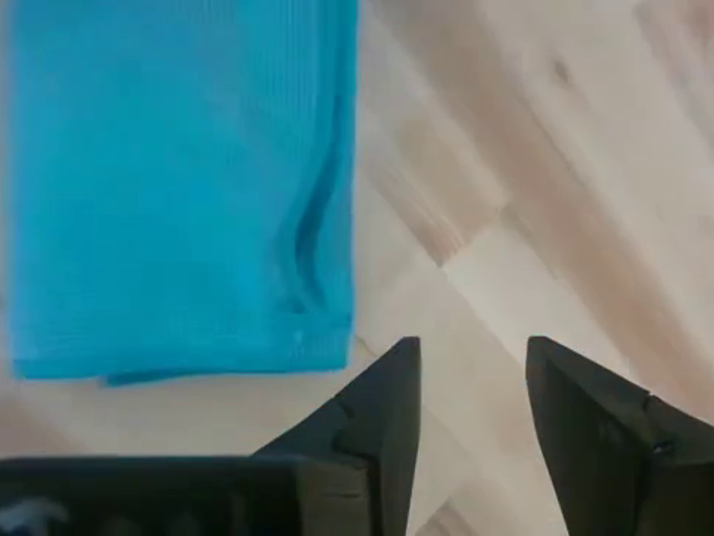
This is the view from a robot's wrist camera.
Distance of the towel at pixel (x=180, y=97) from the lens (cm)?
16.0 centimeters
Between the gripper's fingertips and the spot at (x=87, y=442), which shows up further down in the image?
the spot at (x=87, y=442)
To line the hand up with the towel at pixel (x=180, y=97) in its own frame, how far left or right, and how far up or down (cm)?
left: 9.3 centimeters; up: 5.3 centimeters
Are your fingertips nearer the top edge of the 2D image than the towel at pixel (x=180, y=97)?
no
